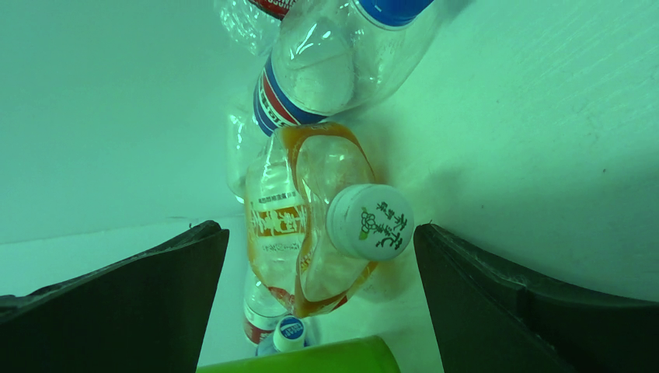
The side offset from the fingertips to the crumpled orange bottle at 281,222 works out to 26 millimeters left.
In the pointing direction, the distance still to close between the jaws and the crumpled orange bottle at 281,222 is 38 millimeters.
